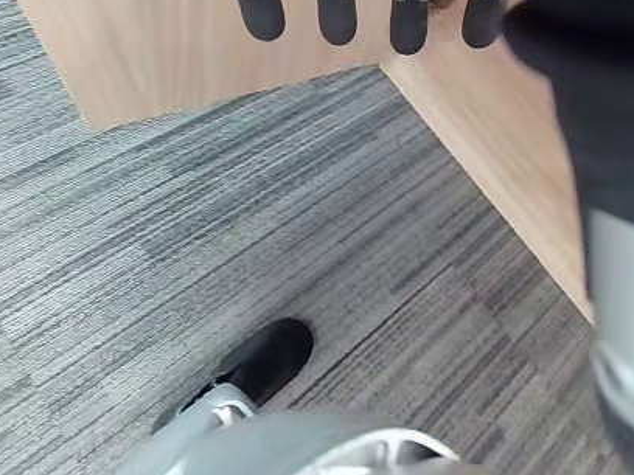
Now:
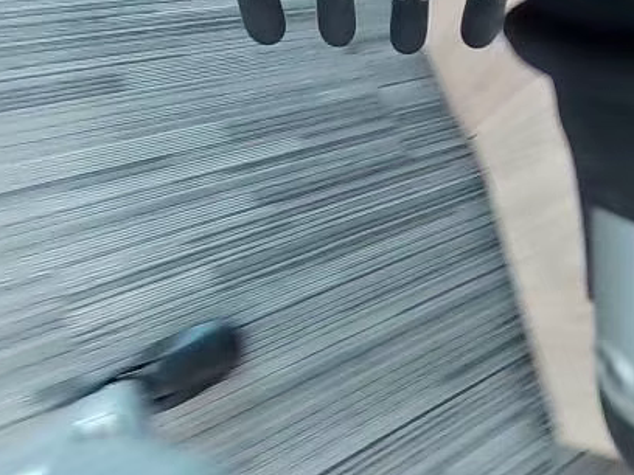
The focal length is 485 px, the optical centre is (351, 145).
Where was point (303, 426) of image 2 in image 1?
hidden
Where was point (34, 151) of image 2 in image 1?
out of view
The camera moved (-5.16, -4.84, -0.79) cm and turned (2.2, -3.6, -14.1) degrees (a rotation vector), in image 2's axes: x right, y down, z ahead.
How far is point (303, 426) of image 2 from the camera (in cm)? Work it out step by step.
Match in image 1: hidden, so can't triangulate
Depth by eye ~ 56.4 cm
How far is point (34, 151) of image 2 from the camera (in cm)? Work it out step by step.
Match in image 1: out of view, so can't triangulate
Depth by eye ~ 54.1 cm
